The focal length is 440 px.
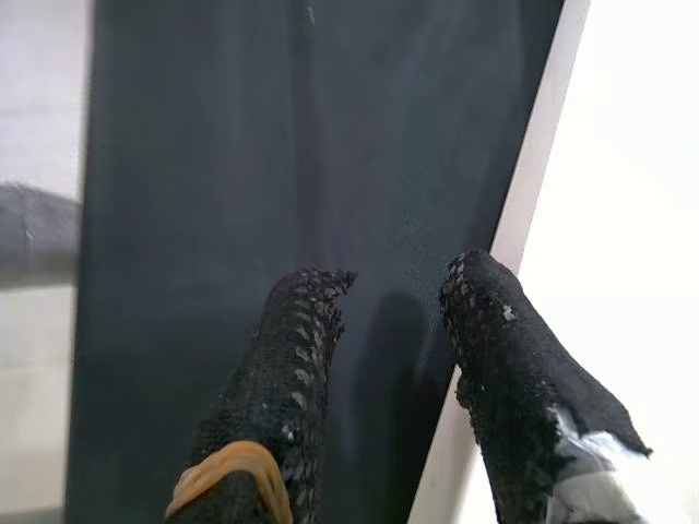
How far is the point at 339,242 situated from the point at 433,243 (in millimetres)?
32

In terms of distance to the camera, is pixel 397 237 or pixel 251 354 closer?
pixel 251 354

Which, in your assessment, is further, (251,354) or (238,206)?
(238,206)

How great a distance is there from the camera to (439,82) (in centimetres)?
16.3

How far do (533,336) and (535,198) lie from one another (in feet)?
0.223

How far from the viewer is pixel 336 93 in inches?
6.39

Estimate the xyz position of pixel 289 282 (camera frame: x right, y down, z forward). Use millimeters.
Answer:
(-12, 4, 85)

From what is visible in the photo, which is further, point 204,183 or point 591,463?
point 204,183

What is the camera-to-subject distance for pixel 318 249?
0.505ft

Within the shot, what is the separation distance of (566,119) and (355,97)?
73 millimetres

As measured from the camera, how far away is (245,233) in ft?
0.509

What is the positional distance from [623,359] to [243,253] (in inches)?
4.77

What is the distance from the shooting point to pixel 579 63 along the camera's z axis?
12.7cm

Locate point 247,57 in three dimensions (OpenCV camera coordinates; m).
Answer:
(-0.038, -0.074, 0.161)

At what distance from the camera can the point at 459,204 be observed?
157 mm

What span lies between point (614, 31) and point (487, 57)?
4.2 centimetres

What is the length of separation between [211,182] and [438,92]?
8.9 centimetres

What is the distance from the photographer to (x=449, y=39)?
164 millimetres

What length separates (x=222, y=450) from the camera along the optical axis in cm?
5.6

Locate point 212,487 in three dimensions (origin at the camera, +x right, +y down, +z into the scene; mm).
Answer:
(-17, 27, 53)

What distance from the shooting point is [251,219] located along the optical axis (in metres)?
0.156
